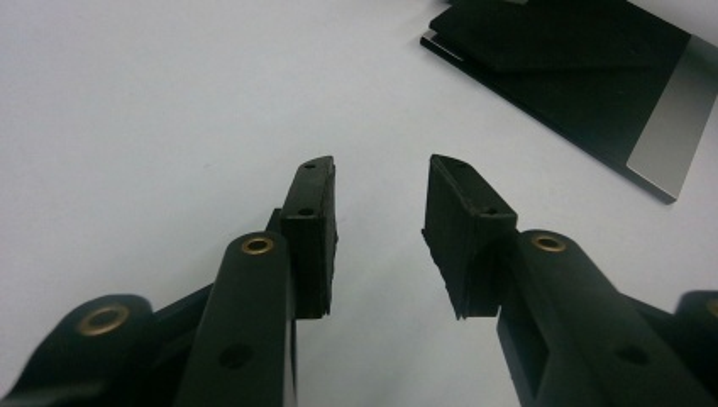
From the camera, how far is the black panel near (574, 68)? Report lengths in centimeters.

Estimated at 22.3 cm.

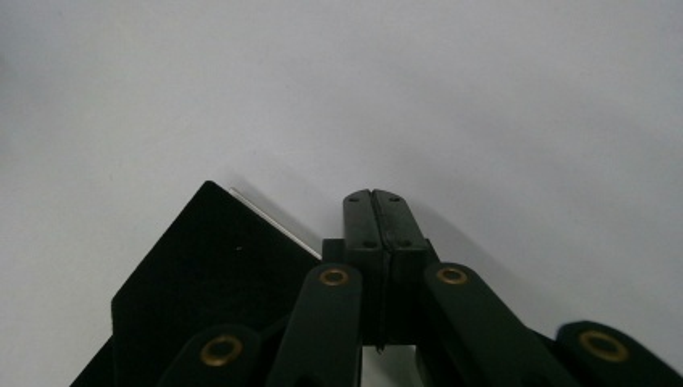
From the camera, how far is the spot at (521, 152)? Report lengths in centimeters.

Estimated at 11.7 cm.

